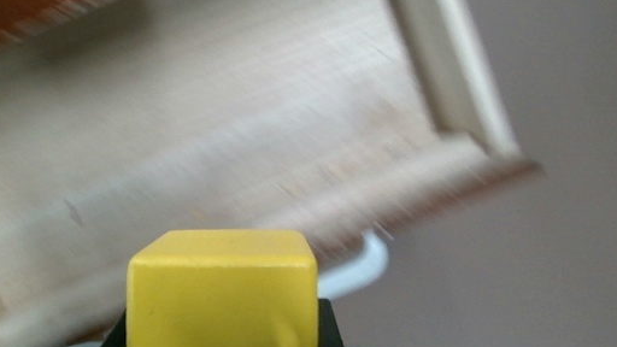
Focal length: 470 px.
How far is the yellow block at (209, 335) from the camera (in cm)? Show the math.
Actual size ≈ 4.7 cm
Endpoints: (128, 335), (316, 335)
Size in the image = 316 − 128 = 188 px
Depth = focal length × actual size / size in the image = 470 × 4.7 / 188 = 11.8 cm
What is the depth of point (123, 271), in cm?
28.4
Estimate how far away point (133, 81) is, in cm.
28.5
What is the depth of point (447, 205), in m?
0.229
